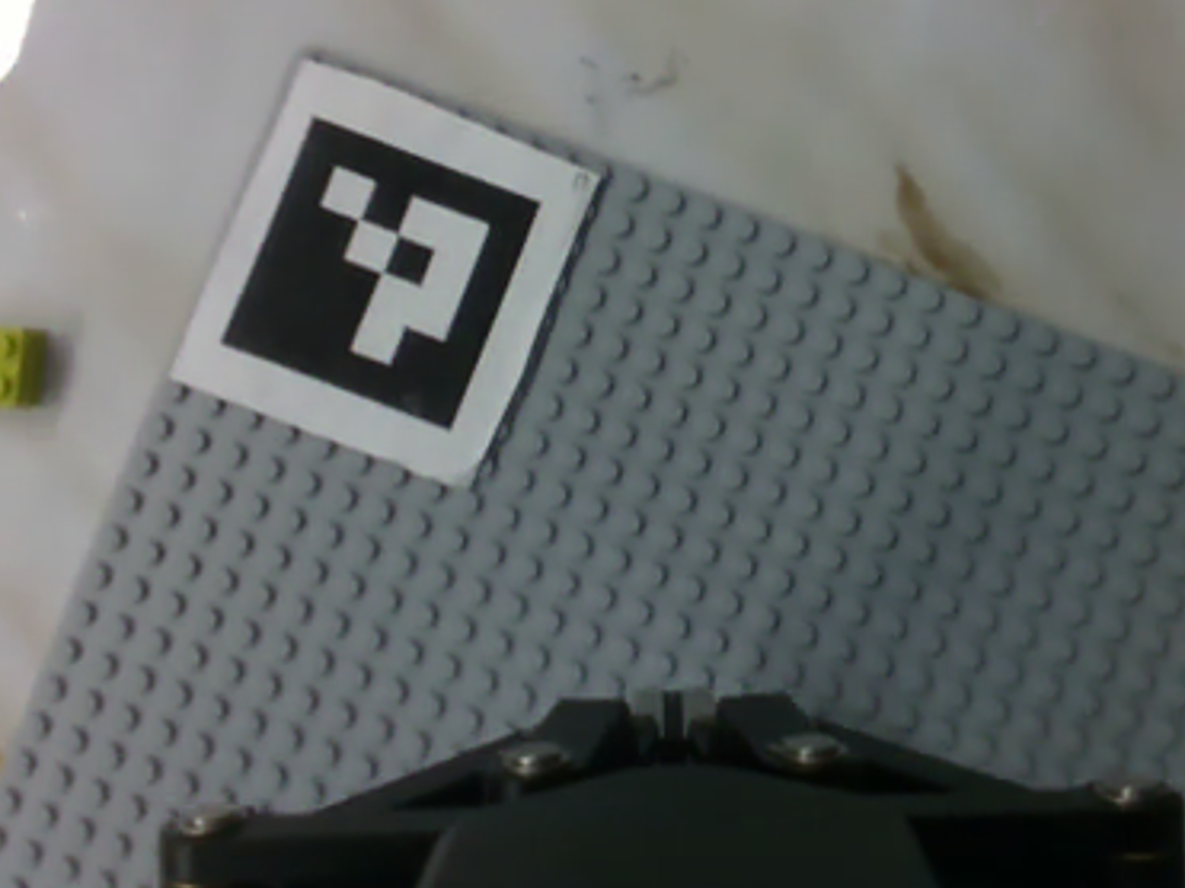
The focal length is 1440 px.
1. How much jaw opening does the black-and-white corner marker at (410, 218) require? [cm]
It's about 7 centimetres across.
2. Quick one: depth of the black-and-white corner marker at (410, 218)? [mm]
About 293 millimetres from the camera.
